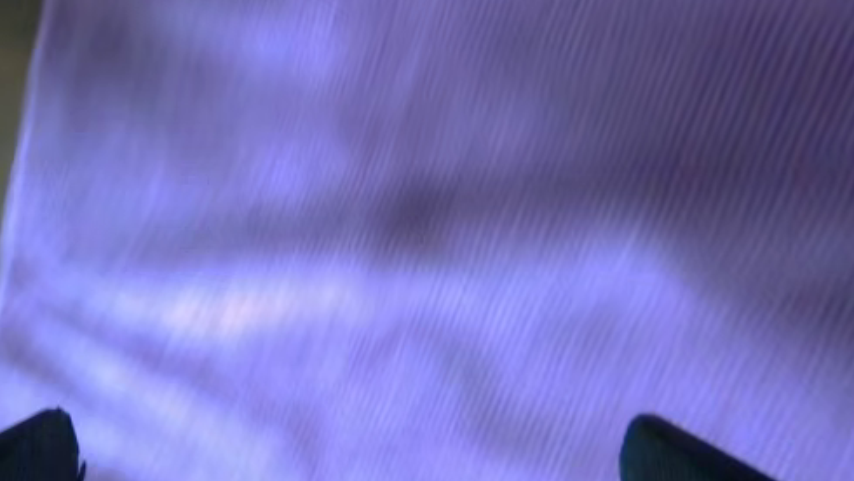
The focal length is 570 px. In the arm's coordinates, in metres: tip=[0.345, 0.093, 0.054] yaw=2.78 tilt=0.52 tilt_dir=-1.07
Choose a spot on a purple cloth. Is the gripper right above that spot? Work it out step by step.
Purple cloth: at (459, 196)
Where the gripper would land: (437, 356)
Error right in the image ≈ 0.005 m
Error up in the image ≈ 0.043 m
Image right, in the arm's axes = (cos(yaw), sin(yaw)) = (cos(2.78), sin(2.78)) = (-0.935, 0.354)
Image up, in the arm's axes = (-sin(yaw), cos(yaw)) = (-0.354, -0.935)
Move = error right × image right + error up × image up = 0.005 × (-0.935, 0.354) + 0.043 × (-0.354, -0.935) = (-0.020, -0.038) m
Target = tip + move = (0.345, 0.093) + (-0.020, -0.038) = (0.325, 0.055) m
Length of the move = √((-0.020)² + (-0.038)²) = 0.043 m
Lined up (within 0.02 m)? 0.043 ≥ 0.02, so no
